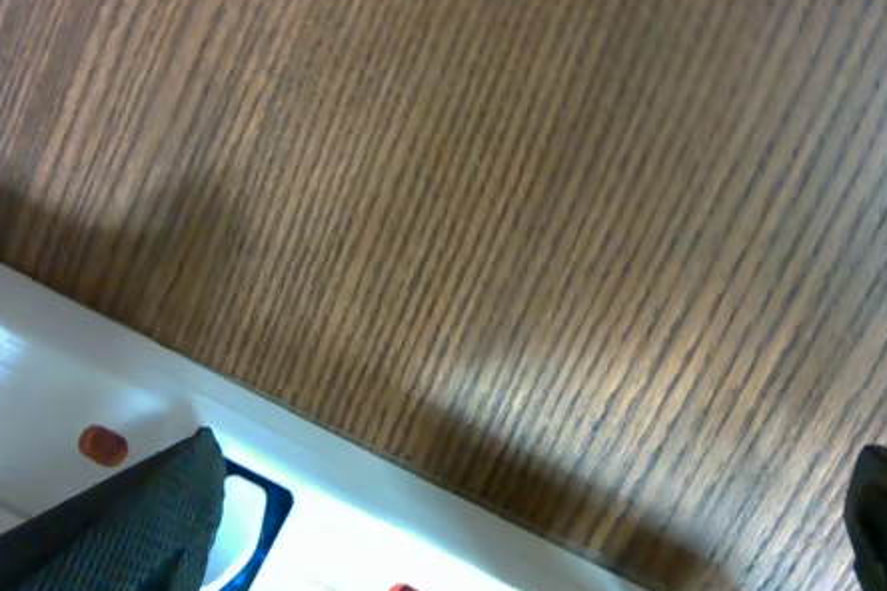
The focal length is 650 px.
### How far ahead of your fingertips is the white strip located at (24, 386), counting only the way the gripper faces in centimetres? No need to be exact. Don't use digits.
one centimetre

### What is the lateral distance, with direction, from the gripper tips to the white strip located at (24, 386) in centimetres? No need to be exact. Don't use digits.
eight centimetres left

